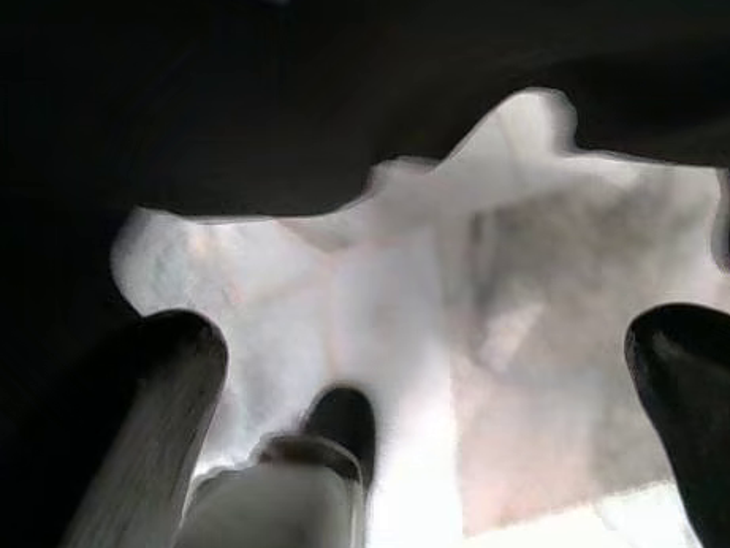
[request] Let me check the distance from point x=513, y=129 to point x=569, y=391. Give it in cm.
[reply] 25.7 cm
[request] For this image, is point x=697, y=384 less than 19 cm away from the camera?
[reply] yes
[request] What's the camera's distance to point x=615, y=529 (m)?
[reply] 0.593 m
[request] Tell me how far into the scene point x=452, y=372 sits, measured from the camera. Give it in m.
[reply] 0.613 m
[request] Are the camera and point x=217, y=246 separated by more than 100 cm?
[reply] no
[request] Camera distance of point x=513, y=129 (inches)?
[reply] 23.8 in
